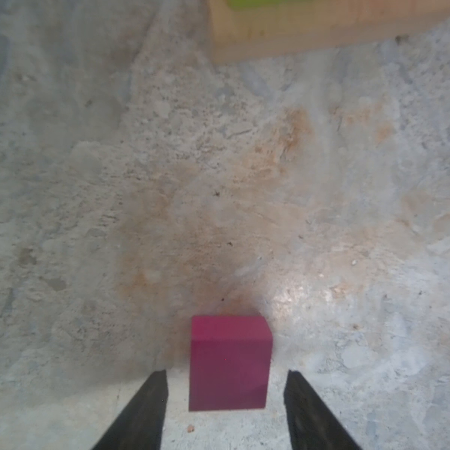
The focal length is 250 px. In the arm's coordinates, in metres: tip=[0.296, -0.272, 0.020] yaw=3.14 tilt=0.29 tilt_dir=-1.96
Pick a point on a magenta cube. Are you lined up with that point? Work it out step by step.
Magenta cube: at (230, 362)
Spot straight below the gripper: (224, 385)
Offset right in the image ~ 0.001 m
Offset up in the image ~ 0.011 m
Image right, in the arm's axes = (cos(yaw), sin(yaw)) = (cos(3.14), sin(3.14)) = (-1.000, 0.002)
Image up, in the arm's axes = (-sin(yaw), cos(yaw)) = (-0.002, -1.000)
Move = offset right * image right + offset up * image up = 0.001 * (-1.000, 0.002) + 0.011 * (-0.002, -1.000) = (-0.001, -0.011) m
Target = tip + move = (0.296, -0.272) + (-0.001, -0.011) = (0.295, -0.283) m
Distance to move = sqrt((-0.001)**2 + (-0.011)**2) = 0.011 m
Lined up (within 0.02 m)? 0.011 < 0.02, so yes
